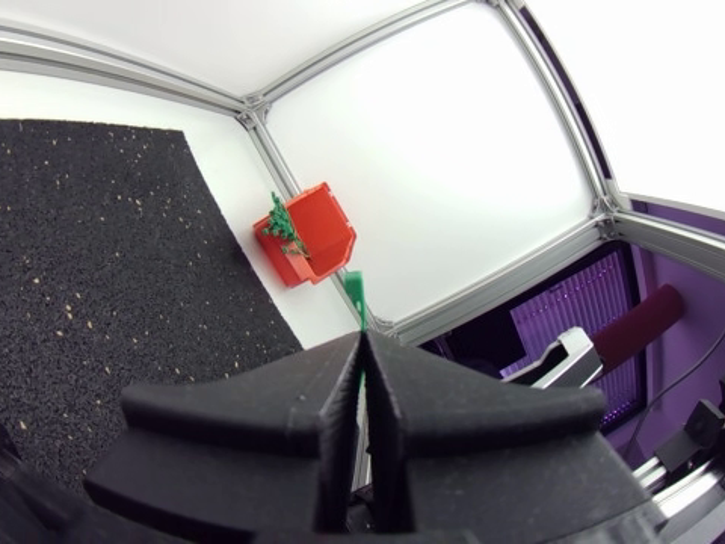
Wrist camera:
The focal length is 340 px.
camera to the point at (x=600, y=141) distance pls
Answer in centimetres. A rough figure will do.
67 centimetres.
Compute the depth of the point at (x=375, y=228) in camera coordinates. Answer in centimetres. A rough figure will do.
Roughly 87 centimetres.
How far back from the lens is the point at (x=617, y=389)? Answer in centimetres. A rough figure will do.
Looks like 287 centimetres.
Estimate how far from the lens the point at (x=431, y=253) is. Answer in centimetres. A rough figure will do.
I'd say 88 centimetres.
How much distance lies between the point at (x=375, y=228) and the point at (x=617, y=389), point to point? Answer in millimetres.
That's roughly 3713 millimetres.
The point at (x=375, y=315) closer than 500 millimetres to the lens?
no
